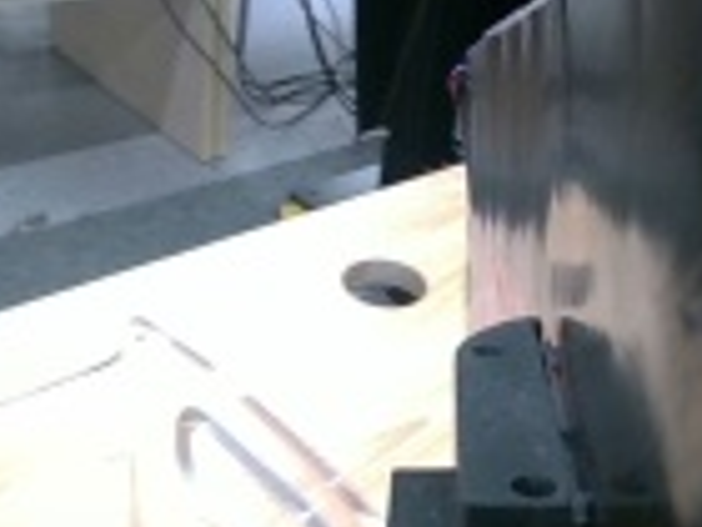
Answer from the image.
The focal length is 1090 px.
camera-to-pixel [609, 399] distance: 90 mm
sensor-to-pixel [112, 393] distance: 351 mm
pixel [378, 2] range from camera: 1680 mm
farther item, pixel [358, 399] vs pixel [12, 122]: pixel [12, 122]
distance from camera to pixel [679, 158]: 71 mm
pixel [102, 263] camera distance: 1650 mm
